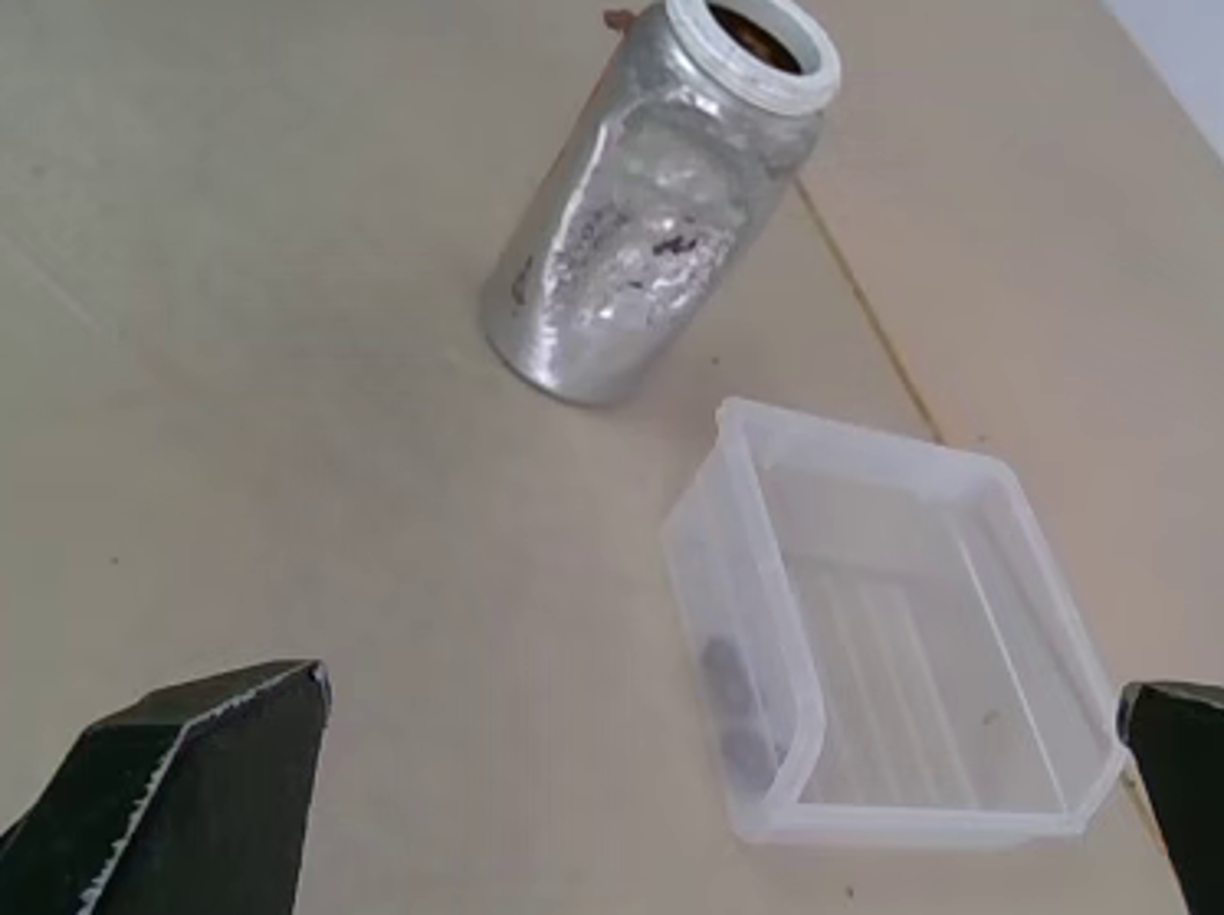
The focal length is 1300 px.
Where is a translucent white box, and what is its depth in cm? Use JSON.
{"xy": [894, 657], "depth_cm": 35.2}
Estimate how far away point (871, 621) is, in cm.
35.5
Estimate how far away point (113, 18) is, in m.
0.35
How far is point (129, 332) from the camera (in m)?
0.29
